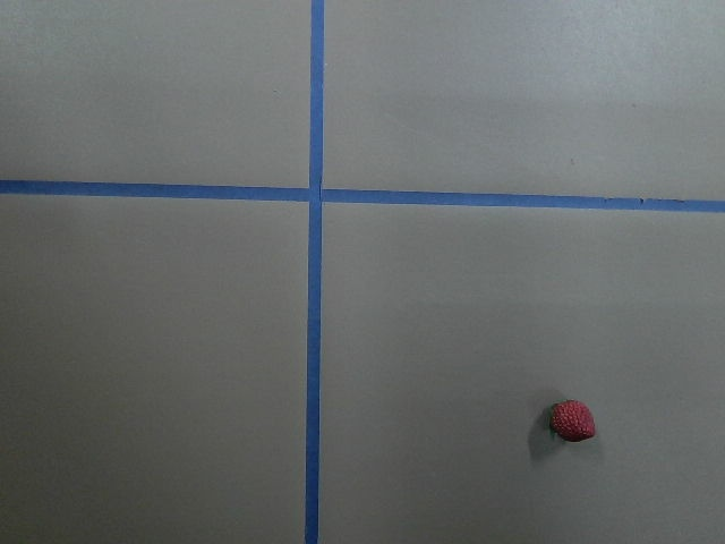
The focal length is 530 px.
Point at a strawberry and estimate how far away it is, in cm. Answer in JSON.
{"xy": [572, 419], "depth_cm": 39.0}
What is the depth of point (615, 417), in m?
0.422
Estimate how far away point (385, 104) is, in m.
0.408
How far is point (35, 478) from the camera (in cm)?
37.6
